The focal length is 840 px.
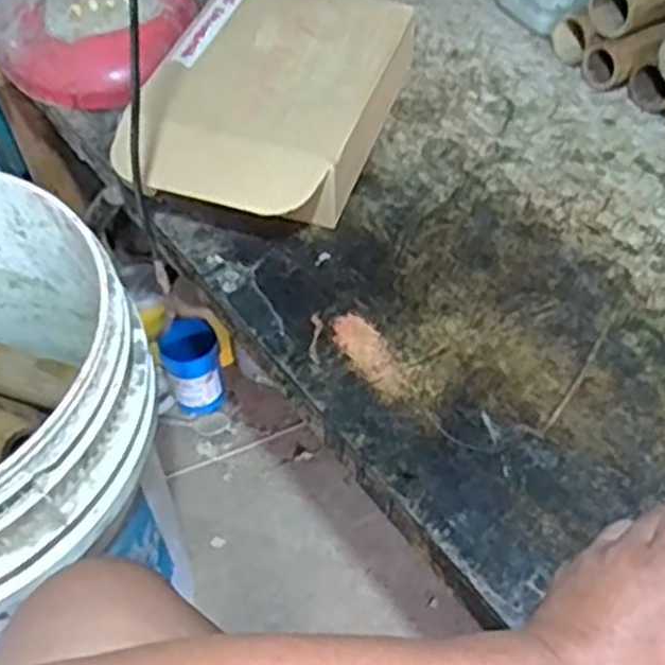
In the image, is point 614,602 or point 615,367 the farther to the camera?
point 615,367

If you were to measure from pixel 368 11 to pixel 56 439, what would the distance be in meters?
0.532

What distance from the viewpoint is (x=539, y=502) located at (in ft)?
1.981

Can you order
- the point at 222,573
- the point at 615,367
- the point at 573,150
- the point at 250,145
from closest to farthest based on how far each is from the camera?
the point at 615,367 < the point at 250,145 < the point at 573,150 < the point at 222,573

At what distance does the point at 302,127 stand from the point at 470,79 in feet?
0.893

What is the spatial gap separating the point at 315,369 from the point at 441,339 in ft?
0.361

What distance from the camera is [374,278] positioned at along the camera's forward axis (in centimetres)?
75.1

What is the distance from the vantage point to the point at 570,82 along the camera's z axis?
3.103 feet

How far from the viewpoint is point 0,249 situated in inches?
34.88

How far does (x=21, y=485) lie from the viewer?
2.000ft

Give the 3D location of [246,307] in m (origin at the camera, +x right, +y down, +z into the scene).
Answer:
(-0.074, -0.020, 0.733)

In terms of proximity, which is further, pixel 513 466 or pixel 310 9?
pixel 310 9

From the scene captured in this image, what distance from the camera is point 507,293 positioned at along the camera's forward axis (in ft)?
2.428

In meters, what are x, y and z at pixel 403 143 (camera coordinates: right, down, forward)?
(0.072, -0.189, 0.870)

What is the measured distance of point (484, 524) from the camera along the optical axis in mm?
593

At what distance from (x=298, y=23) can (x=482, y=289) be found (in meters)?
0.340

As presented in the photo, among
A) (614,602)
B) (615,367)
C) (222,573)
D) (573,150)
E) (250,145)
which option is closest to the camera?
(614,602)

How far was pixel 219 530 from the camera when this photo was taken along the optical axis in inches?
46.49

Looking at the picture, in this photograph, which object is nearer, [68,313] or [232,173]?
[232,173]

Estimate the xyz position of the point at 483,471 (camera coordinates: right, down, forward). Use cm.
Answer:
(11.3, 10.5, 62.0)

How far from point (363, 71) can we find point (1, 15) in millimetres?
427

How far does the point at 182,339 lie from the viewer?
4.135 ft

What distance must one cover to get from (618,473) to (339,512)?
2.075 ft
